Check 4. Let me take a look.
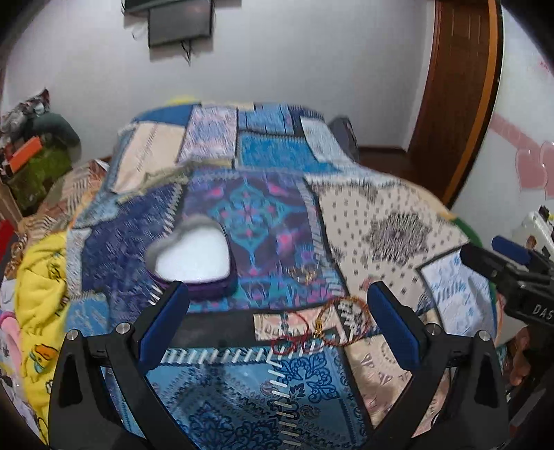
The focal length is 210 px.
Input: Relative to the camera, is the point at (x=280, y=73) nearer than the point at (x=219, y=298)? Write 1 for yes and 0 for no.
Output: 0
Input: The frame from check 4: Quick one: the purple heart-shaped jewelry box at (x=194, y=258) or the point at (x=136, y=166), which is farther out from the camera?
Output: The point at (x=136, y=166)
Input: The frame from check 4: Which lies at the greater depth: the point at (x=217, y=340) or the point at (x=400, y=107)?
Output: The point at (x=400, y=107)
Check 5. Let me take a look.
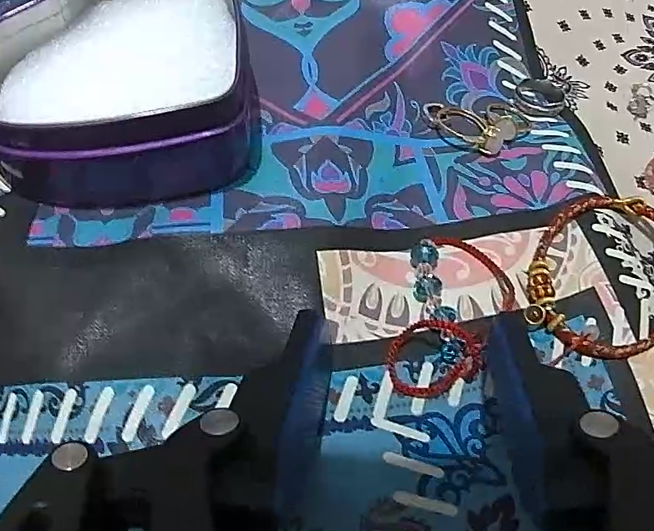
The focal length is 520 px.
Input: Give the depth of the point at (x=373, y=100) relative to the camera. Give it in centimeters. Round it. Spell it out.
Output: Seventeen centimetres
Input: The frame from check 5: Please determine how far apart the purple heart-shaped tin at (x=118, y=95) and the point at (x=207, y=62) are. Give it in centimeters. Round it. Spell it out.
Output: Three centimetres
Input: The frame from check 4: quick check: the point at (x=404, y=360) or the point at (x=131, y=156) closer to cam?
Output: The point at (x=404, y=360)
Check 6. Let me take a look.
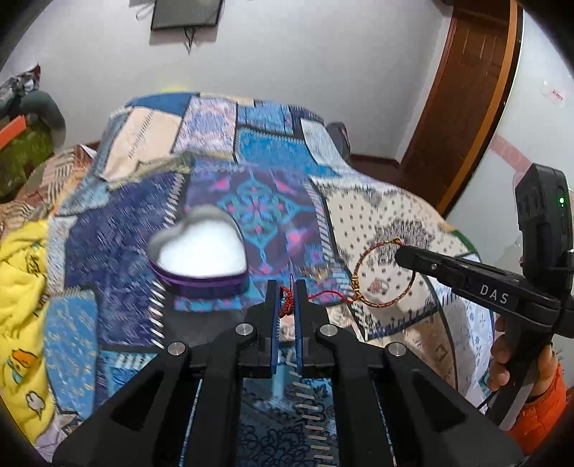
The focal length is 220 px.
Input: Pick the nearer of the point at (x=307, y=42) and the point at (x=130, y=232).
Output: The point at (x=130, y=232)
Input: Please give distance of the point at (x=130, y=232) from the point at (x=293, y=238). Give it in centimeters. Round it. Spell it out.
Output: Twenty centimetres
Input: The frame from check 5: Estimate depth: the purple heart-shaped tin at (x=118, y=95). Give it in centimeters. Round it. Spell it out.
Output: Fourteen centimetres
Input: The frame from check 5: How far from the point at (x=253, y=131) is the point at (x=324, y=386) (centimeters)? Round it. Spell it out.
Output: Nine centimetres
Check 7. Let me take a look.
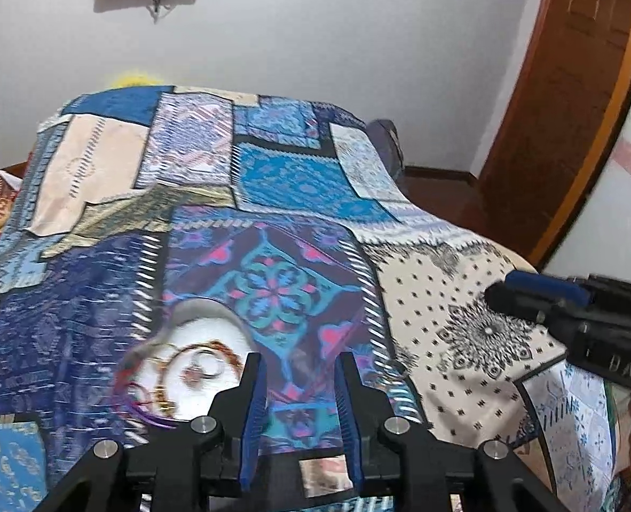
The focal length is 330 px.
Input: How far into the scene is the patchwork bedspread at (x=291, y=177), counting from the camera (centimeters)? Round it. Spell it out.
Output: Sixty centimetres
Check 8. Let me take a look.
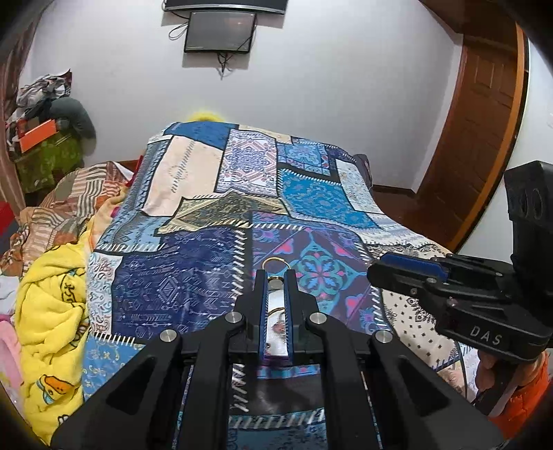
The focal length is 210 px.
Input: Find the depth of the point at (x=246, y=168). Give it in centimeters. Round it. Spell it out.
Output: Sixty centimetres
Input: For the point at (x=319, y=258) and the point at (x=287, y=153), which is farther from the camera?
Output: The point at (x=287, y=153)
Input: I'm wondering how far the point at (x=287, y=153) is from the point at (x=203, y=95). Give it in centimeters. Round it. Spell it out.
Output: Eighty-seven centimetres
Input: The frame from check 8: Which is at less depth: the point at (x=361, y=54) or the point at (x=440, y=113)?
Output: The point at (x=361, y=54)
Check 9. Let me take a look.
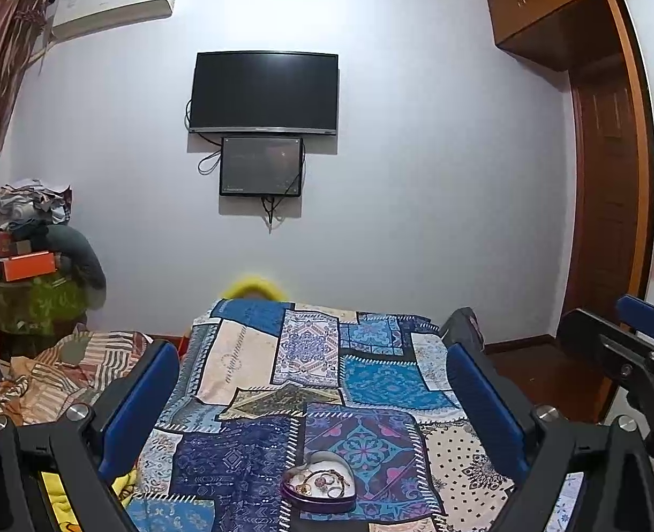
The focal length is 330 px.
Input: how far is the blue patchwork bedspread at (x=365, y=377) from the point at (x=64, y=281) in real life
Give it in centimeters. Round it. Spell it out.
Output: One hundred fifty-three centimetres
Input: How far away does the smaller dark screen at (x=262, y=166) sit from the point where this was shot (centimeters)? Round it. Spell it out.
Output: One hundred forty-nine centimetres
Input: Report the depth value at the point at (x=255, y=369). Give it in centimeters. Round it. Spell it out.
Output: Seventy-eight centimetres
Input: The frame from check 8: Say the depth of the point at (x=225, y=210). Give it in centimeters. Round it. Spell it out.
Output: Thirty-nine centimetres
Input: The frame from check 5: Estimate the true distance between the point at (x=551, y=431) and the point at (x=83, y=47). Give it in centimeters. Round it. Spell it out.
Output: Seventeen centimetres
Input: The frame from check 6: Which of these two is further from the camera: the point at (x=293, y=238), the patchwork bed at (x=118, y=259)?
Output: The point at (x=293, y=238)
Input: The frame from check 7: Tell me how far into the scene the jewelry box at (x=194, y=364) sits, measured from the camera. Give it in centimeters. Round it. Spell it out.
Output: Twenty centimetres
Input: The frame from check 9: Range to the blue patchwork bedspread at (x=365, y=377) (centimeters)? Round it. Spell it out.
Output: Eighty-two centimetres
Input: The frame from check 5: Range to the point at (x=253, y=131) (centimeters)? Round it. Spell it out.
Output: Sixteen centimetres
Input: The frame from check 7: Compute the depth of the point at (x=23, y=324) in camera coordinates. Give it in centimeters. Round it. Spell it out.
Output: Twenty centimetres
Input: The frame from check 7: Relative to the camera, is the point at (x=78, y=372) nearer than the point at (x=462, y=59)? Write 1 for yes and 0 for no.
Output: 1
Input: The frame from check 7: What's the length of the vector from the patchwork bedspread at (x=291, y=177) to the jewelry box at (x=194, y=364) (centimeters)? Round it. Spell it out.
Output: Forty-six centimetres
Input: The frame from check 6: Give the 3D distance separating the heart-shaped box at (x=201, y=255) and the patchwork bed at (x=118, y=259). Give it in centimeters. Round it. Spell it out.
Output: Ten centimetres
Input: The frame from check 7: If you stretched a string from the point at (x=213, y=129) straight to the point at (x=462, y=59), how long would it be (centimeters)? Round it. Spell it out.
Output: One hundred sixty-two centimetres
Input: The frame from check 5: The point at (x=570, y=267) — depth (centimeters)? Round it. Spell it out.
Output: Fourteen centimetres
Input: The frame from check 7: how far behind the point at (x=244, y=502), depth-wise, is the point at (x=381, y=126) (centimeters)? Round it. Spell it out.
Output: One hundred forty centimetres
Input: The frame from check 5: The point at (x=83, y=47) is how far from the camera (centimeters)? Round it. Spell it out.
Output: Fourteen centimetres
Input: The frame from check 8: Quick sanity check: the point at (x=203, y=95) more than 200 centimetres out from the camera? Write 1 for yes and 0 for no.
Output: 0
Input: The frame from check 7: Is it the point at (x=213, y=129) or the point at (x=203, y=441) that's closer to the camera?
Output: The point at (x=203, y=441)
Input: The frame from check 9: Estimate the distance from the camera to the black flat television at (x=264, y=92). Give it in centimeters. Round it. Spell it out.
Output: One hundred forty-two centimetres
